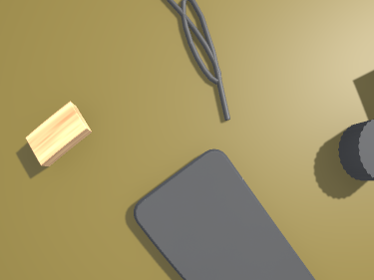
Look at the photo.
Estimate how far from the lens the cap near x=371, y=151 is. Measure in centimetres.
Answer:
17.2
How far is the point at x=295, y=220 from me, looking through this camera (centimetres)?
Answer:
18.8
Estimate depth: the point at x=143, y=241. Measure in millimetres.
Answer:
178
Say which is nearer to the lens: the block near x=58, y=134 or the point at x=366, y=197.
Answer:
block near x=58, y=134
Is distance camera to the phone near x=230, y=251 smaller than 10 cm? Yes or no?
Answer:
No.
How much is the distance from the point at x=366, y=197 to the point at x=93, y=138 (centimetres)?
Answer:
20.7
